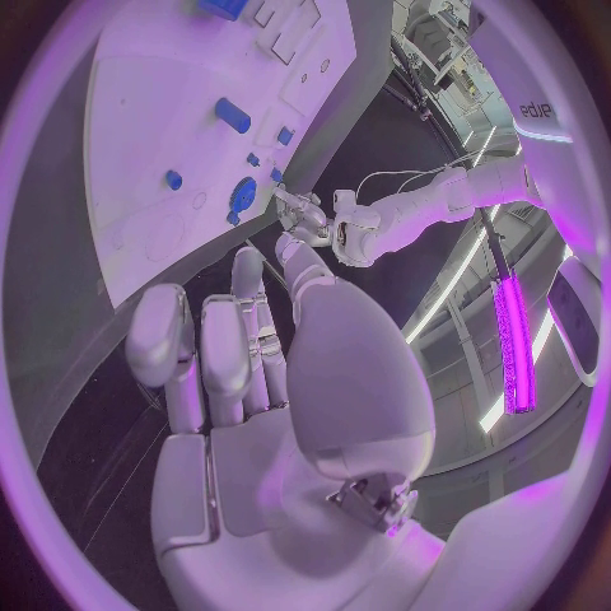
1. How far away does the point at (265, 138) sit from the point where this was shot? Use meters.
I'd say 0.216 meters.
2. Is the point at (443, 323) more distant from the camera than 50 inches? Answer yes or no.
Yes.
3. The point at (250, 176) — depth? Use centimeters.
27.1 centimeters or so.
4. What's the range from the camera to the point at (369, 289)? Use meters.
That's 1.146 meters.
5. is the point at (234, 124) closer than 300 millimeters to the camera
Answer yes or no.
Yes.
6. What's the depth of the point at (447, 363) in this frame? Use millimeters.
Somewhere near 2034 millimeters.
